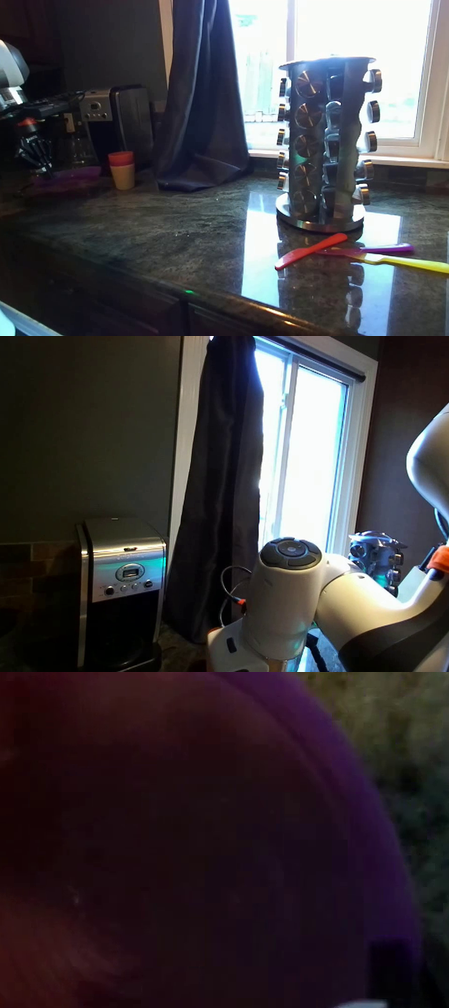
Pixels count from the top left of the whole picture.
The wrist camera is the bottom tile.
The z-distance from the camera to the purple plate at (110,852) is 20.4 centimeters.
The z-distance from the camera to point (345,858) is 17.0 centimeters.
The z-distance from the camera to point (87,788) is 20.1 centimeters.
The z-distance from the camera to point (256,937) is 18.9 centimeters.
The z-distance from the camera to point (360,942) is 17.2 centimeters.
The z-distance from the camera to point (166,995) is 20.6 centimeters.
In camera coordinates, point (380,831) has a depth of 15.7 centimeters.
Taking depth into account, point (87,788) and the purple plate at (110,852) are 1.8 centimeters apart.
